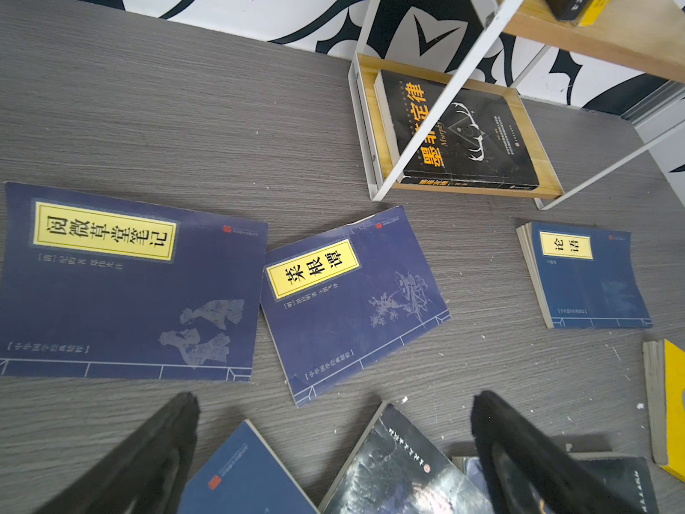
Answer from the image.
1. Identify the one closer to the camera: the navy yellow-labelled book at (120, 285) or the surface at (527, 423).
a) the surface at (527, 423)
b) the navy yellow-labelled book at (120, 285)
a
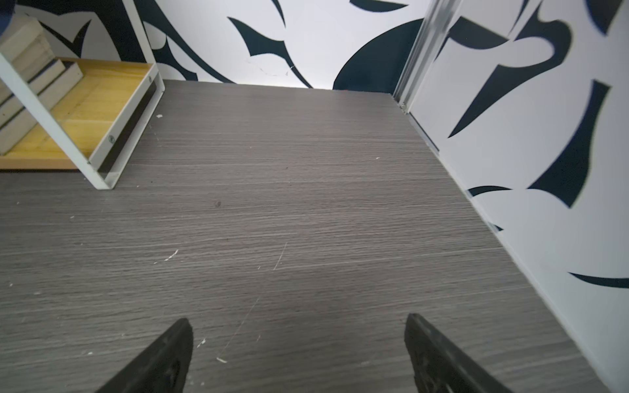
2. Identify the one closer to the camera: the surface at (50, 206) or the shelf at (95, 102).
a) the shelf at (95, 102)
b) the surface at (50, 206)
b
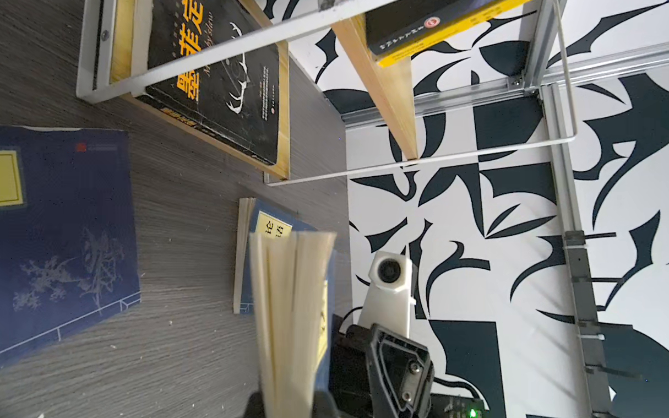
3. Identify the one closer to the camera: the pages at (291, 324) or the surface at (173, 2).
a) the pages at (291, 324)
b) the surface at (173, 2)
a
